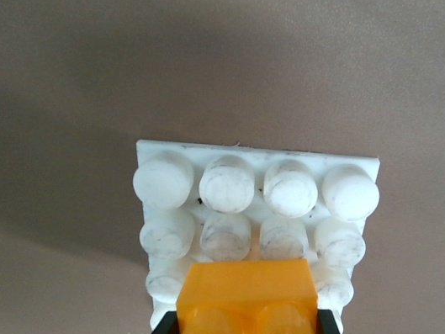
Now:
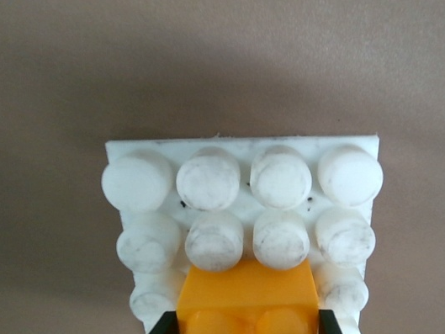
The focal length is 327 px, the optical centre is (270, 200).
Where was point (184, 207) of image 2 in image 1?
[201, 204]
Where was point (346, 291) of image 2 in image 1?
[334, 289]
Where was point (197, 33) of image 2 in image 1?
[229, 53]
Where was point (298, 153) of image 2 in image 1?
[308, 169]
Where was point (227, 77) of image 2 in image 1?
[252, 95]
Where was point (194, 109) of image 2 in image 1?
[219, 120]
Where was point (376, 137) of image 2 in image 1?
[377, 161]
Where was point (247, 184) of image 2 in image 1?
[260, 191]
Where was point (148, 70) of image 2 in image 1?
[181, 81]
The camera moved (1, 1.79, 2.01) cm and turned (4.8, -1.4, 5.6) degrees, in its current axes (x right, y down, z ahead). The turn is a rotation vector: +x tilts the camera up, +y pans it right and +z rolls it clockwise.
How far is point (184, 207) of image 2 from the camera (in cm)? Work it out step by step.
In image 1: (201, 204)
Lens distortion: small
Without the rotation = (201, 204) rotated by (-4.8, 1.4, -5.6) degrees = (211, 238)
Parallax in y = 238 - 207 = 31 px
Pixels from centre = 238 - 200 = 38 px
Depth = (focal length * move down - pixels from centre * move ahead) / parallax = (327 * 1.79 - 38 * 2.01) / 31 = (585.33 - 76.38) / 31 = 508.95 / 31 = 16.4 cm
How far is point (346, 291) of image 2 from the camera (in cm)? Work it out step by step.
In image 1: (334, 289)
Lens distortion: small
Without the rotation = (334, 289) rotated by (-4.8, 1.4, -5.6) degrees = (354, 312)
Parallax in y = 312 - 291 = 21 px
Pixels from centre = 312 - 200 = 112 px
Depth = (focal length * move down - pixels from centre * move ahead) / parallax = (327 * 1.79 - 112 * 2.01) / 21 = (585.33 - 225.12) / 21 = 360.21 / 21 = 17.2 cm
